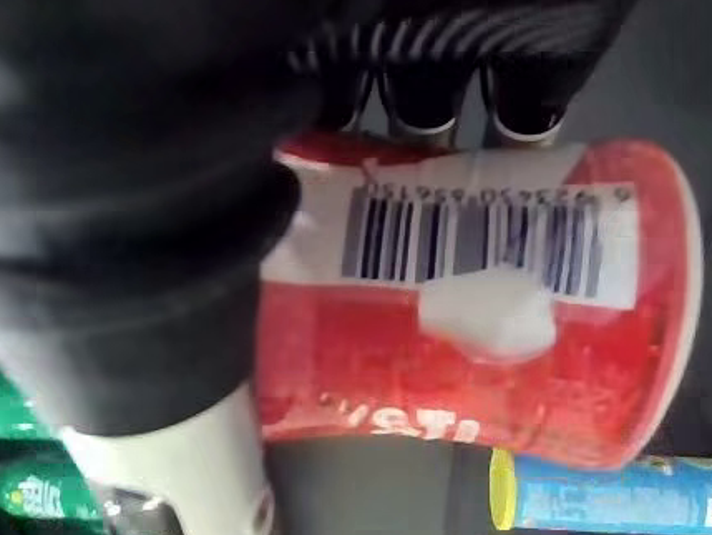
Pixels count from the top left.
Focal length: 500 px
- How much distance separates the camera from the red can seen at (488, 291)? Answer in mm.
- 87 mm.
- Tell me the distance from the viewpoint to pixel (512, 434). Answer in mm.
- 90 mm.
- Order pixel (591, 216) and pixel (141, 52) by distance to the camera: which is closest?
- Pixel (141, 52).
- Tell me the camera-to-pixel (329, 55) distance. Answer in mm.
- 83 mm.
